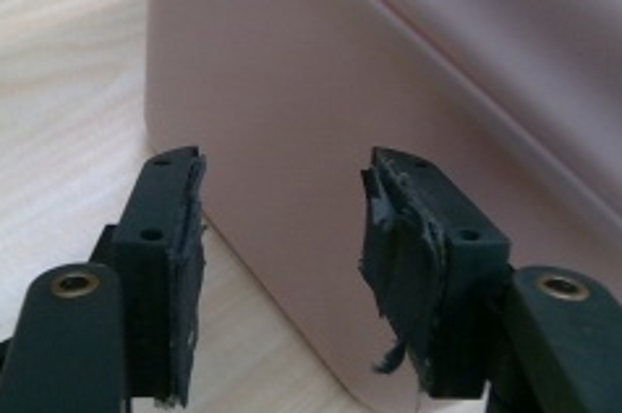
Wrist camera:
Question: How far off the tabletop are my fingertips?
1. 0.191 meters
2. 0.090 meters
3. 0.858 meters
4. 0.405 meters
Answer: 2

